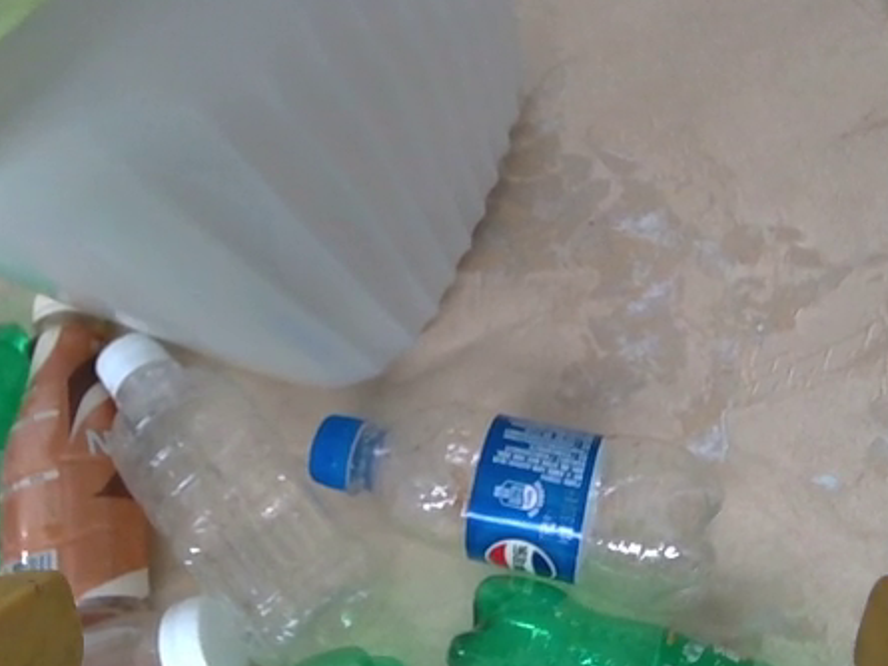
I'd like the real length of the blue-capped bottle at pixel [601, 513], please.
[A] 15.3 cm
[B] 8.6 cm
[A]
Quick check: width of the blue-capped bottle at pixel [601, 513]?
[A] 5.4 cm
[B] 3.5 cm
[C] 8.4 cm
[A]
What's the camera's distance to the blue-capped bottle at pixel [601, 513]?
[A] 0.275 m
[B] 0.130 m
[A]
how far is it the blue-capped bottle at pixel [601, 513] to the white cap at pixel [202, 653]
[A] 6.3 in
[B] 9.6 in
[A]
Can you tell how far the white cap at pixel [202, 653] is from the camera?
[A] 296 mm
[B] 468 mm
[A]
